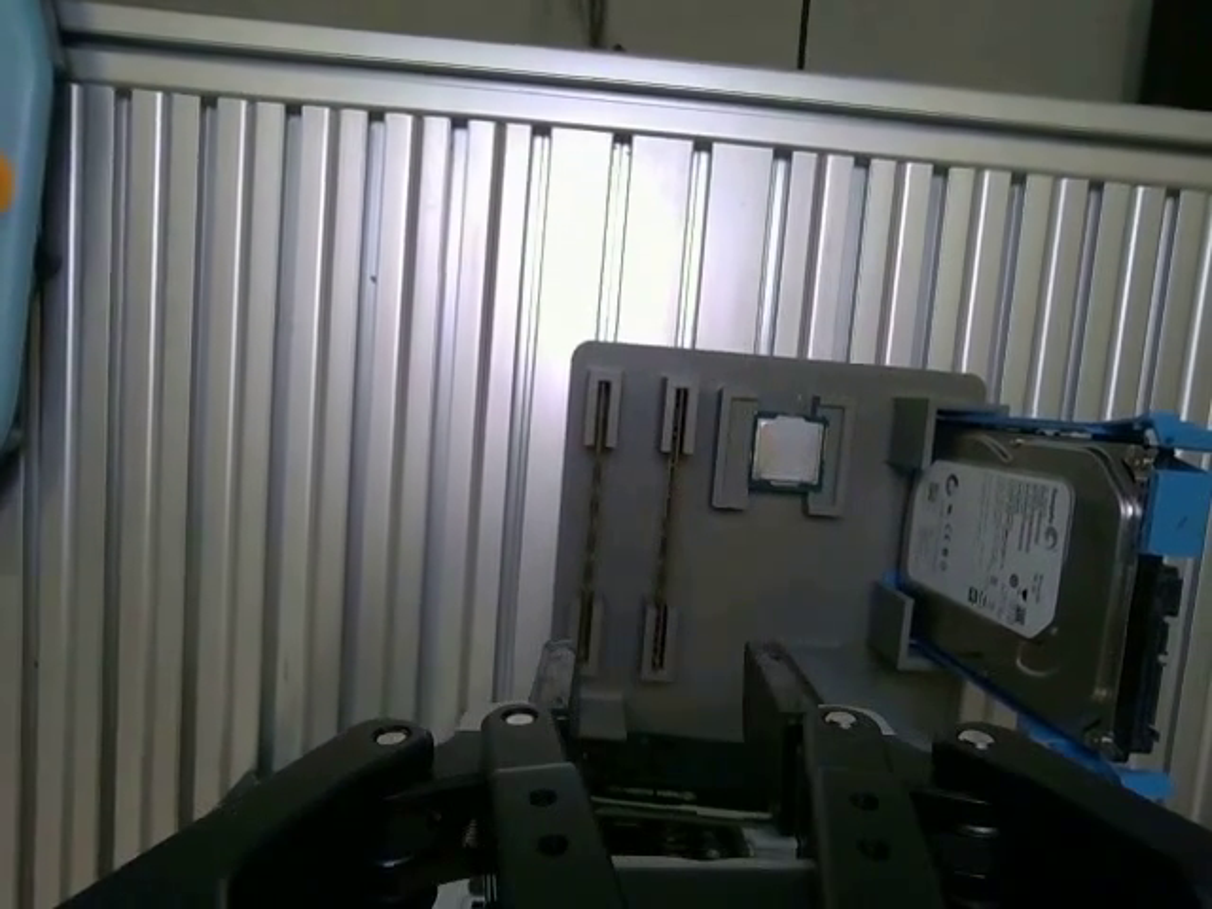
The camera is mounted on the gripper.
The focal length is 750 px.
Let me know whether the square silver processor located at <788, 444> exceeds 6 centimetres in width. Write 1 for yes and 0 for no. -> 0
